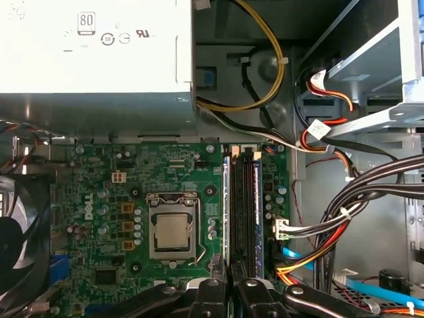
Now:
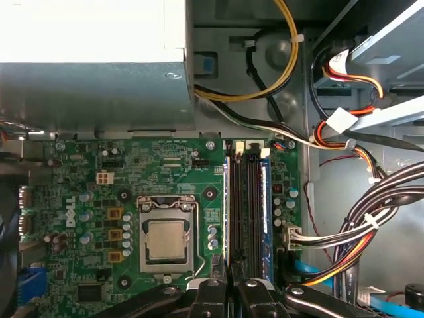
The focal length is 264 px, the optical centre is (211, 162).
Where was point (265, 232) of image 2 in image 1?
[257, 223]
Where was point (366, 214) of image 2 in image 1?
[341, 208]
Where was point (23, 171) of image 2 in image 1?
[49, 171]
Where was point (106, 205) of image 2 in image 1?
[119, 200]
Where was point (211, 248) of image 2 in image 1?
[210, 238]
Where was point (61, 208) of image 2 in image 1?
[80, 203]
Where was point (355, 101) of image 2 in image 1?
[337, 109]
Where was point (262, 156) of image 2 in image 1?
[254, 158]
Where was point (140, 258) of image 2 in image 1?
[149, 247]
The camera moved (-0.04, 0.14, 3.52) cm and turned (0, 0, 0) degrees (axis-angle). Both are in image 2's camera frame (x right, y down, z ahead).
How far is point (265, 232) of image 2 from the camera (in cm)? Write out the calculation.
Match in image 1: (257, 223)
Lens distortion: small
With the camera's turn undone = (257, 223) rotated by (0, 0, 0) degrees = (257, 223)
Parallax in y = 223 - 232 = -9 px, too small to triangulate
Depth: about 21.3 cm
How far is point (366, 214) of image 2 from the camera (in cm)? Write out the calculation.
Match in image 1: (341, 208)
Lens distortion: small
With the camera's turn undone = (341, 208) rotated by (0, 0, 0) degrees = (341, 208)
Parallax in x = 341 - 366 = -25 px
Pixels from centre = 341 - 211 = 130 px
Depth = (focal length * move right - pixels from centre * move ahead) / parallax = (264 * (-0.04) - 130 * 3.52) / (-25) = (-10.56 - 457.6) / (-25) = -468.16 / (-25) = 18.7 cm
